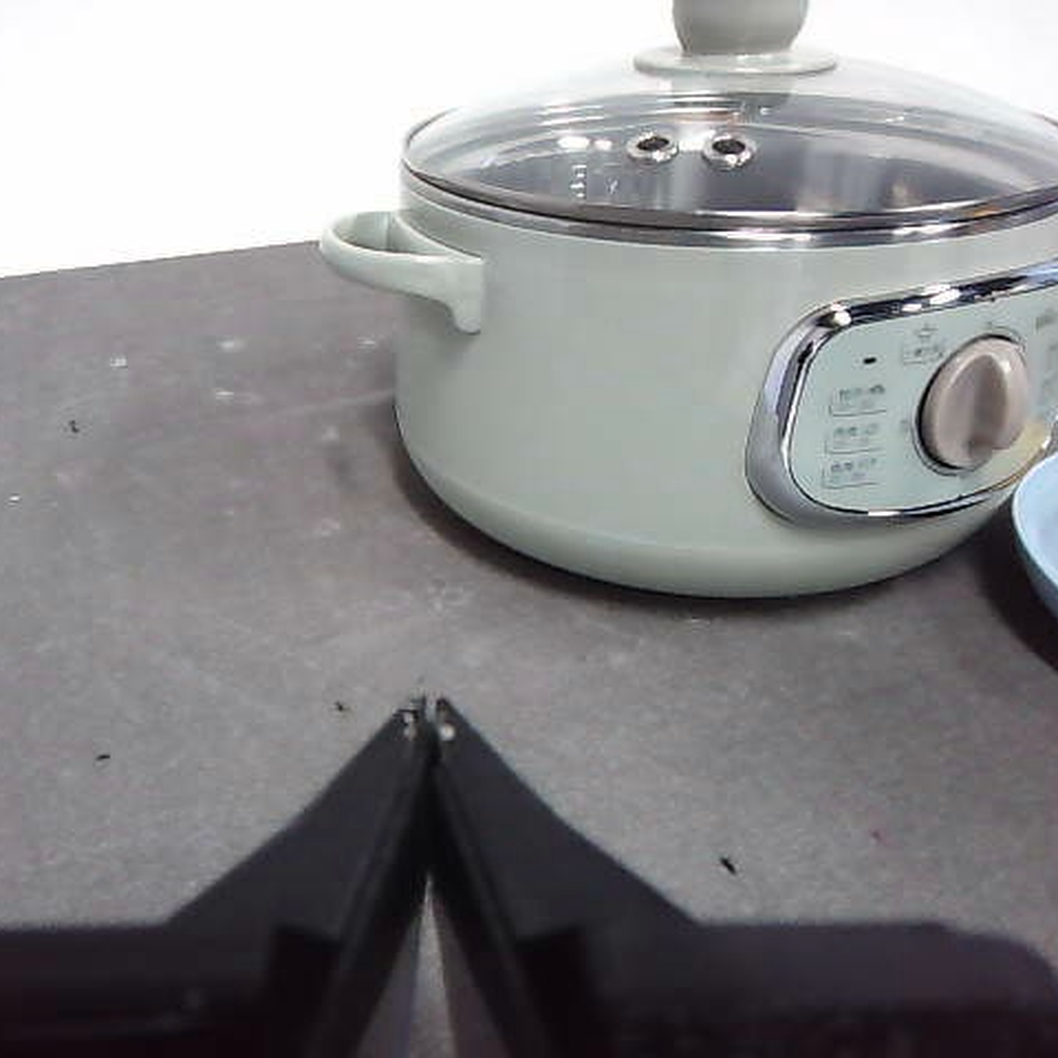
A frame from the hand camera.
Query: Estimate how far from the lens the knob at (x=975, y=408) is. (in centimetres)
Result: Approx. 29.0 cm
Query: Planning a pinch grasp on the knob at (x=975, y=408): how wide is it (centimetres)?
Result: Approx. 3.2 cm
